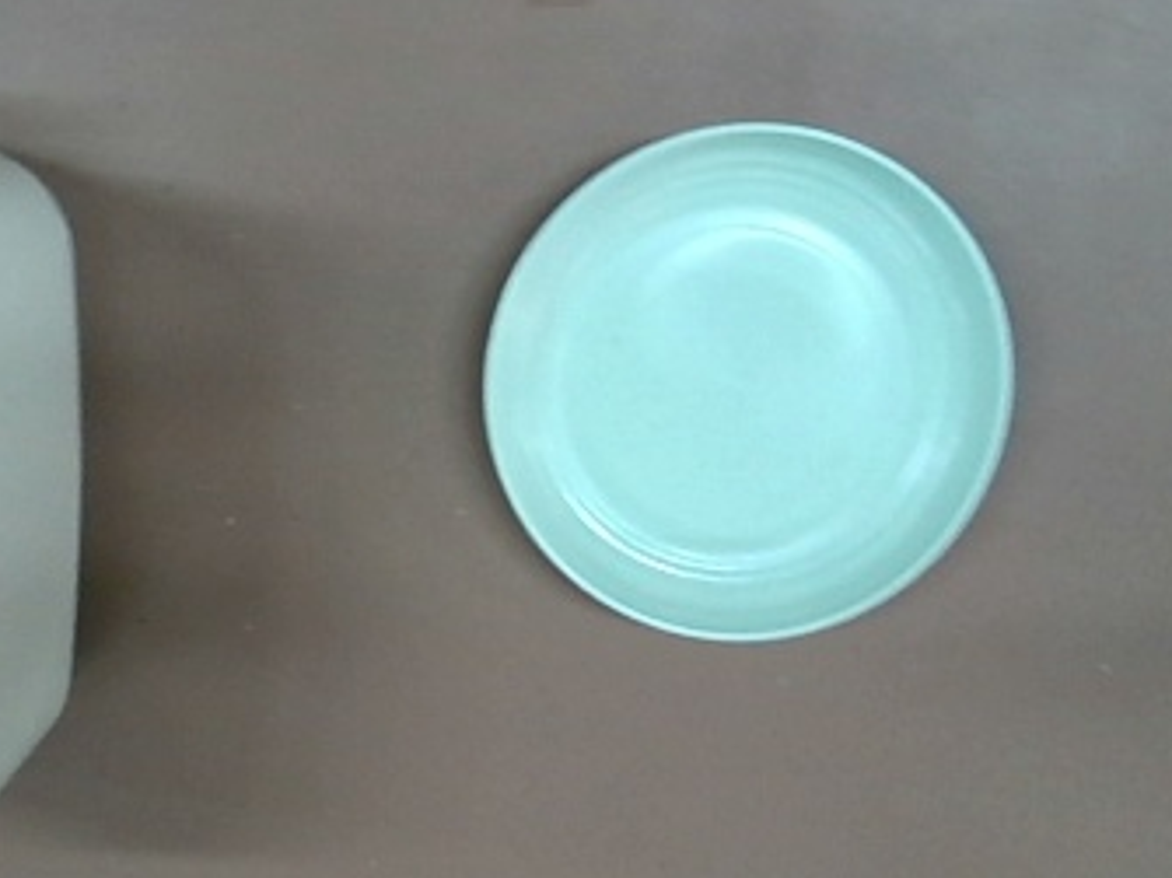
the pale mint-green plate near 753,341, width 201 millimetres
